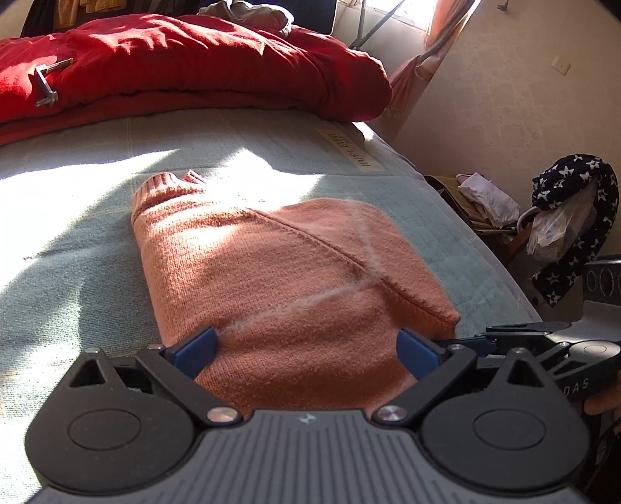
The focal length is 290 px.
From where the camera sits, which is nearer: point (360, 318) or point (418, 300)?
point (360, 318)

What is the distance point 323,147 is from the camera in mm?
489

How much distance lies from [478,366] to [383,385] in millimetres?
97

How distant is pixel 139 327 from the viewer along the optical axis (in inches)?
6.91

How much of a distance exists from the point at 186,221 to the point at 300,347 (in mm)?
118

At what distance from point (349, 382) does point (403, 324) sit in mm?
76

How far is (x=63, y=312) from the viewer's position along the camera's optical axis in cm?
15.4

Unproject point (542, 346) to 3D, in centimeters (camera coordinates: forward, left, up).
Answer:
(15.7, -17.7, -6.5)

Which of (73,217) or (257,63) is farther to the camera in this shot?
(257,63)

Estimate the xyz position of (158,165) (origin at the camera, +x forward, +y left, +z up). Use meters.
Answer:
(0.290, 0.172, 0.110)

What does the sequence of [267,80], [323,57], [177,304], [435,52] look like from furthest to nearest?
[435,52]
[323,57]
[267,80]
[177,304]

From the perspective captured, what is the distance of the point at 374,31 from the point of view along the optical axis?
1530mm

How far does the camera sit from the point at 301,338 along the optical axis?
0.155 meters

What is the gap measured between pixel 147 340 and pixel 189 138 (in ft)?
0.949

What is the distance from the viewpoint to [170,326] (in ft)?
0.489

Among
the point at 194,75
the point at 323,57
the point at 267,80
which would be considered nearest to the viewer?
the point at 194,75

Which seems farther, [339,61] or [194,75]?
[339,61]

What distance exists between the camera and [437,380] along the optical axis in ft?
0.237

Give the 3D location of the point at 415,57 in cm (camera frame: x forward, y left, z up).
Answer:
(134.9, -65.9, 124.1)

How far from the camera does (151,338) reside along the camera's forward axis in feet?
0.571

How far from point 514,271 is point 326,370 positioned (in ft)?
4.336

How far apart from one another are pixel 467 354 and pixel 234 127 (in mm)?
442

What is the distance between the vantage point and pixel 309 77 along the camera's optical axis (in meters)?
0.492
